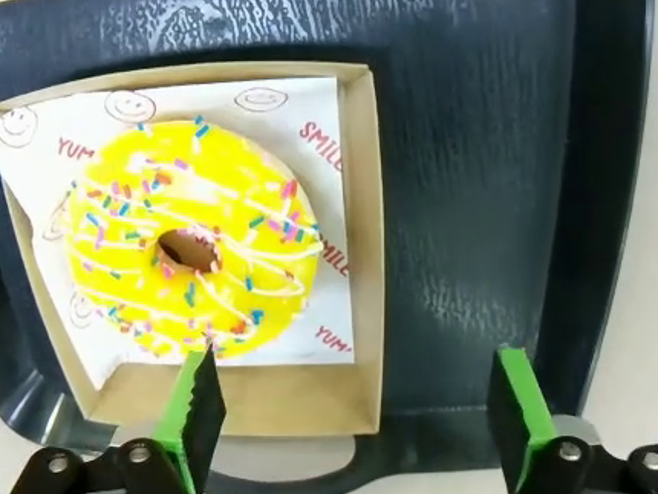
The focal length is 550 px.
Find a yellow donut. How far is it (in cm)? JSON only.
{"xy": [192, 179], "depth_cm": 17.1}
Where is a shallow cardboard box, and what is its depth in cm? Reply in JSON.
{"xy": [273, 401], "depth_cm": 22.2}
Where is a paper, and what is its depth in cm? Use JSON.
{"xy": [42, 146], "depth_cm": 16.7}
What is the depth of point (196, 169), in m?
0.170
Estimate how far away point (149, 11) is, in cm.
18.1
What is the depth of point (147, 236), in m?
0.178
